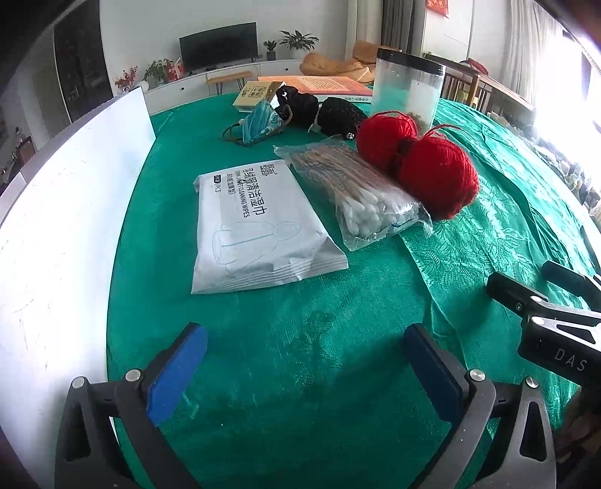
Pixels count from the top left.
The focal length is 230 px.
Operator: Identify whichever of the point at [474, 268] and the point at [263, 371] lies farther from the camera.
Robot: the point at [474, 268]
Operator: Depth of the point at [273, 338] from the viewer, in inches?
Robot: 4.2 in
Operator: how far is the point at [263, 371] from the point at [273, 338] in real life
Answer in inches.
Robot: 0.7 in
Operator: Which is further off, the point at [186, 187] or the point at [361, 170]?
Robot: the point at [186, 187]
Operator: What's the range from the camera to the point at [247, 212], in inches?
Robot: 5.3 in
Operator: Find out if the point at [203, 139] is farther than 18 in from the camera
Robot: no
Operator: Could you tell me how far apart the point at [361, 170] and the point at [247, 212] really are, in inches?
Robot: 3.3 in
